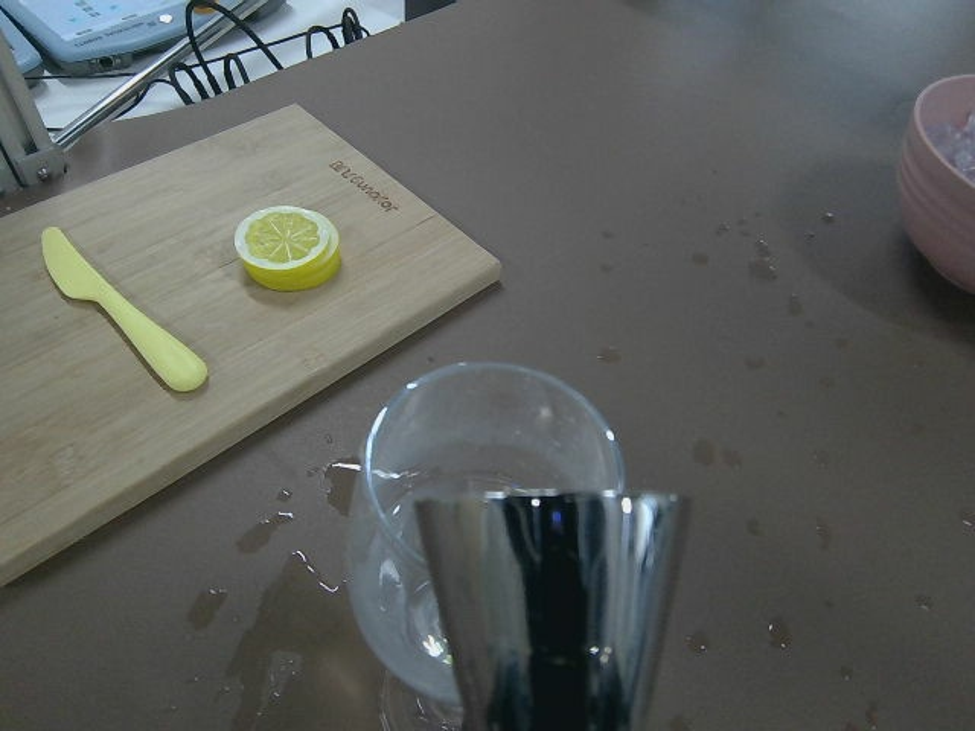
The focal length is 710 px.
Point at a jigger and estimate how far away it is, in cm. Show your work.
Location: (553, 585)
Edges: (441, 611), (666, 611)
Apparent size = 666 - 441 = 225 px
Real size ~ 4.2 cm
Distance from the camera = focal length * real size / apparent size = 710 * 4.2 / 225 = 13.3 cm
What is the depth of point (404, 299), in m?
0.45
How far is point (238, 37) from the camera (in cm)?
81.5
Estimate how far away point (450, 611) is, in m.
0.13
